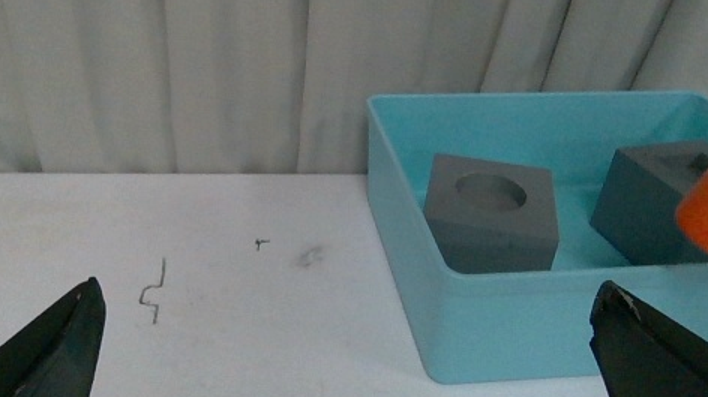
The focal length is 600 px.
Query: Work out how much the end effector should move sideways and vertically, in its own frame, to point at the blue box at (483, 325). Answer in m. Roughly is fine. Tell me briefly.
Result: You'd move 0.11 m right and 0.20 m down.
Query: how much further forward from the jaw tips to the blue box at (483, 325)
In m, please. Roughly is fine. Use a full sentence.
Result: The along-axis distance from the fingertips to the blue box at (483, 325) works out to 0.18 m.
